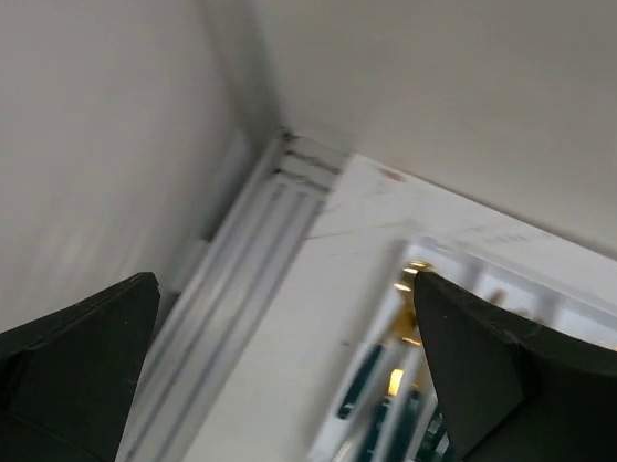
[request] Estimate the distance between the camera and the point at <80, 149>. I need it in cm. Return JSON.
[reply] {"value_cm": 33.3}
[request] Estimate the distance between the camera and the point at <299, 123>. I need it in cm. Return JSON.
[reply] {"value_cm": 53.1}
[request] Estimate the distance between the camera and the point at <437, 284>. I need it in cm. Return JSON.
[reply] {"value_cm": 12.8}
